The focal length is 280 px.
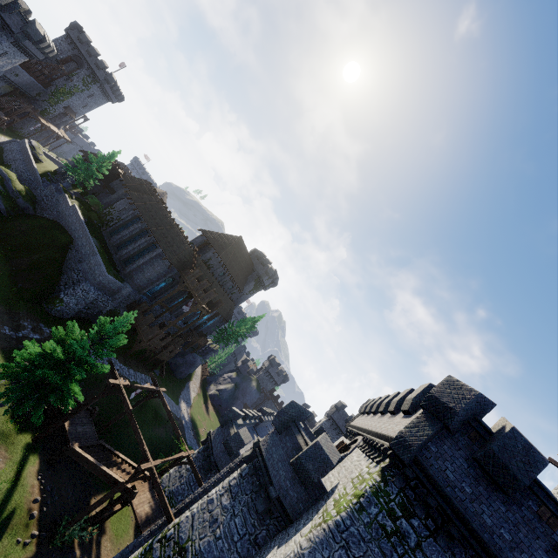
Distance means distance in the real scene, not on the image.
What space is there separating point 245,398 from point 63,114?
258 ft

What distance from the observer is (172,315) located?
45344 millimetres

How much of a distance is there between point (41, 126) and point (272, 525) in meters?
80.4

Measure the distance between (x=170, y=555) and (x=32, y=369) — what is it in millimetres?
12778

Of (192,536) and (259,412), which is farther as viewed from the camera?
(259,412)

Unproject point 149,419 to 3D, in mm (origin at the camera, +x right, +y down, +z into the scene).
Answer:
(-16402, 17838, 35344)

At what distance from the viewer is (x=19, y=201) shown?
35188 mm

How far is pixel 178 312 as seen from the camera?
46.7 metres

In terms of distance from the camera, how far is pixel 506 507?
9.43 meters

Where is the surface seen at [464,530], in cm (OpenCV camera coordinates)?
(622, 845, 937)

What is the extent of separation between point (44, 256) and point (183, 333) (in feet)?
83.7

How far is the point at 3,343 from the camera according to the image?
22.4 m

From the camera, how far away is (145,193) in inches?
1884

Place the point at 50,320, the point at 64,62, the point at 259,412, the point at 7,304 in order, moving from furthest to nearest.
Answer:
the point at 64,62 → the point at 259,412 → the point at 50,320 → the point at 7,304

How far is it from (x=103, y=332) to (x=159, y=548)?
1276cm

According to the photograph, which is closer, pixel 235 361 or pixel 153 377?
pixel 153 377

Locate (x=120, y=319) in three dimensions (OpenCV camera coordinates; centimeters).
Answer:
(-1062, 272, 1872)

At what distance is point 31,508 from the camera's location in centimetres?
1681

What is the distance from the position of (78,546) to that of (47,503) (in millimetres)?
3871

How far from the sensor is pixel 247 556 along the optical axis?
13.4 m

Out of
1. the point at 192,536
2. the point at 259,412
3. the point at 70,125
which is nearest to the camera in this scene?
the point at 192,536

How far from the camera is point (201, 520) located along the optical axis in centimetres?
1512

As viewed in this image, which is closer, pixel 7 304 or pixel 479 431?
pixel 479 431
